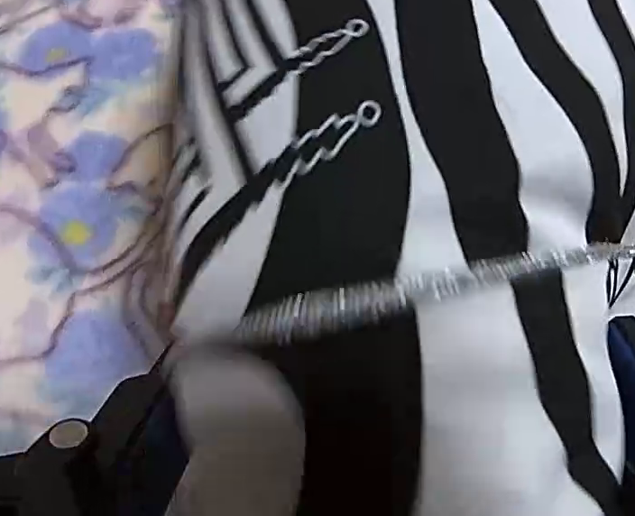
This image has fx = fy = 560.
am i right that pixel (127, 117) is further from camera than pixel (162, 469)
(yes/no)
yes
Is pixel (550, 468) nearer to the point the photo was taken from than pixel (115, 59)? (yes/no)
yes
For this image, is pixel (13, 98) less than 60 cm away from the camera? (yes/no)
yes
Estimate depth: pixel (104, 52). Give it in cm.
28.1
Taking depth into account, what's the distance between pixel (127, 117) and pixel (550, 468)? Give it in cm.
26.1
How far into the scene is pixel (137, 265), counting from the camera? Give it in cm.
24.9
